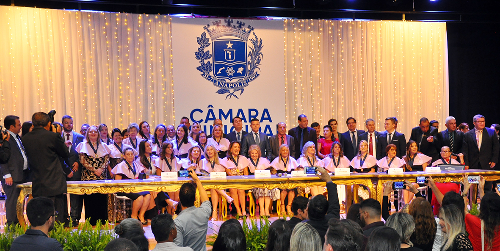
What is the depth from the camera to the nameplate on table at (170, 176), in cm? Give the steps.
Edge pixels: (161, 176), (177, 176)
Actual size across the line of sight: about 19.7 cm
Apparent size = 177 - 161 = 16 px
Focal length: about 460 px
Distance = focal length * actual size / apparent size = 460 * 19.7 / 16 = 566.4 cm
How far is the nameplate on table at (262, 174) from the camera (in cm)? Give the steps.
Edge pixels: (254, 174), (270, 174)
Actual size across the line of sight: about 20.7 cm
Apparent size = 270 - 254 = 16 px
Distance = focal length * actual size / apparent size = 460 * 20.7 / 16 = 595.1 cm
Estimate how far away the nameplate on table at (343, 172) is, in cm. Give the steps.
Edge pixels: (334, 171), (349, 171)
Actual size across the line of sight: about 19.8 cm
Apparent size = 349 - 334 = 15 px
Distance = focal length * actual size / apparent size = 460 * 19.8 / 15 = 607.2 cm
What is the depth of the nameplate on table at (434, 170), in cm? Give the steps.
Edge pixels: (425, 170), (440, 170)
Actual size across the line of sight: about 20.4 cm
Apparent size = 440 - 425 = 15 px
Distance = focal length * actual size / apparent size = 460 * 20.4 / 15 = 625.6 cm
